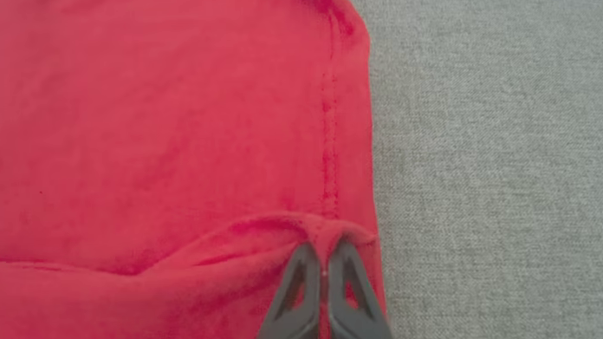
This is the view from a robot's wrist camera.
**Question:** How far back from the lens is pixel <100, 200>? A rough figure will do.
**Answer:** 0.14 m

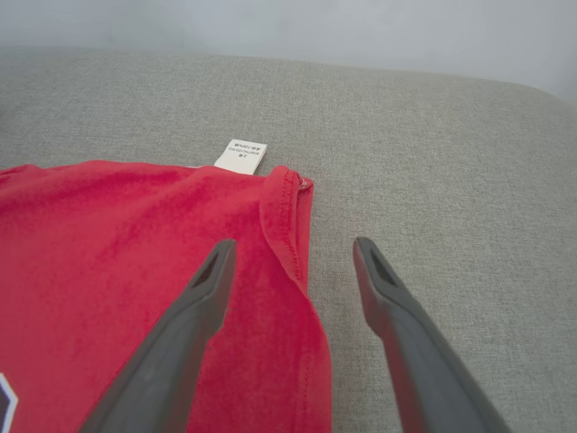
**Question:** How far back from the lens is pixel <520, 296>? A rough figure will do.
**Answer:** 0.17 m

